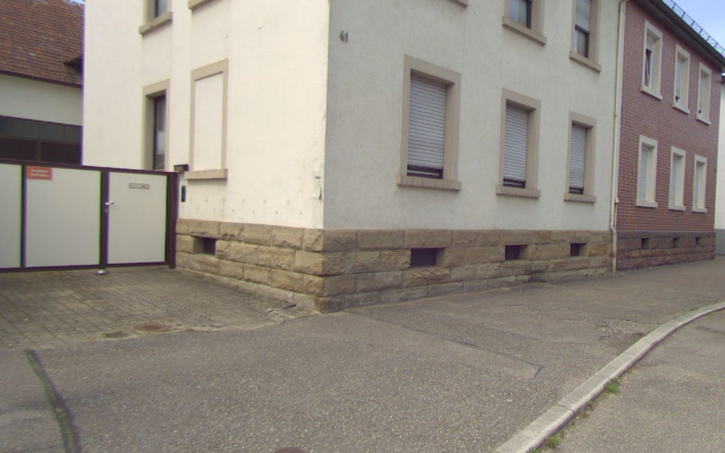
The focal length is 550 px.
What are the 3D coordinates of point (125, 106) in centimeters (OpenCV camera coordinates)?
(-506, -248, 1240)

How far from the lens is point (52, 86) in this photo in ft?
78.0

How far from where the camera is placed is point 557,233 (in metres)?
11.0

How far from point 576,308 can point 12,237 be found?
8.55 metres

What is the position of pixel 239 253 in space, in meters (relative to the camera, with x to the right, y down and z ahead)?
(-1.87, 0.41, 8.65)

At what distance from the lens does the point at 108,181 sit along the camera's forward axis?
963 centimetres

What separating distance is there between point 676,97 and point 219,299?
14.5 metres

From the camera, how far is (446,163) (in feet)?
29.1

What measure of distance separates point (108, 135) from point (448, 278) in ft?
29.1

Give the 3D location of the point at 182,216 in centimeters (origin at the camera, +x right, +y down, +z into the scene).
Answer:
(-320, -16, 1022)

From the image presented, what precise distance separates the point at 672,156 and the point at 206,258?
13.5m

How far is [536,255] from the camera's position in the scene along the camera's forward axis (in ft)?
34.5

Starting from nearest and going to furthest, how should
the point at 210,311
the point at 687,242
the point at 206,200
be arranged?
the point at 210,311
the point at 206,200
the point at 687,242

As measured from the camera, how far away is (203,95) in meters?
9.66

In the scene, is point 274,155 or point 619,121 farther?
point 619,121

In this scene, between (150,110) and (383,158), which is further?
(150,110)

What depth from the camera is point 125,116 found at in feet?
40.6

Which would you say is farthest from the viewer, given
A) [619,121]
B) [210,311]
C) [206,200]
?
[619,121]

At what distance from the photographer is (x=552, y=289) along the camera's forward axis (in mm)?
9478

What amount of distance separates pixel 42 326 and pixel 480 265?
6.26m

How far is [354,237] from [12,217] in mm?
5319

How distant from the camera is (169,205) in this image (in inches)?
406
